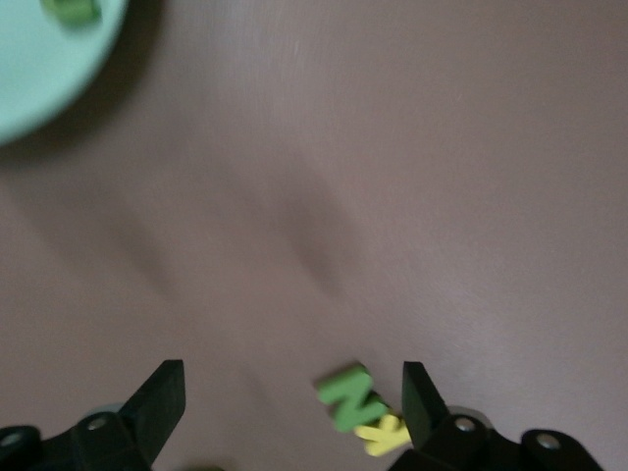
Operator: What distance separates point (90, 246) from point (380, 377), in inches?
Robot: 7.0
Operator: What is the distance between the camera and point (481, 211), in inches?
Robot: 8.1
Operator: i need the depth for point (380, 377)
Answer in inches.
Robot: 8.7
Operator: From the camera, how far is point (256, 327), in inches?
Robot: 8.5
